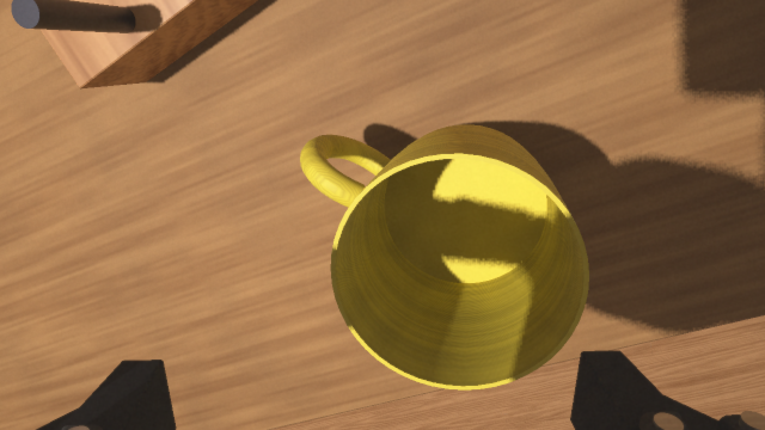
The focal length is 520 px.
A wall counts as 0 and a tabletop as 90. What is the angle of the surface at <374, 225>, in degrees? 3°
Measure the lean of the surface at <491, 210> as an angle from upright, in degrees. 90°
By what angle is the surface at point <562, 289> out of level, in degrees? 89°
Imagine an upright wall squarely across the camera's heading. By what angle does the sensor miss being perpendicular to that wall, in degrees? 20°
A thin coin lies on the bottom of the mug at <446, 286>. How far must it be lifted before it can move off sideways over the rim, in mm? 82 mm
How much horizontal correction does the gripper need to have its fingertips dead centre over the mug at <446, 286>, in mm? 14 mm
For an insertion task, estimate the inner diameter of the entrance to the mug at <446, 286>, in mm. 82 mm
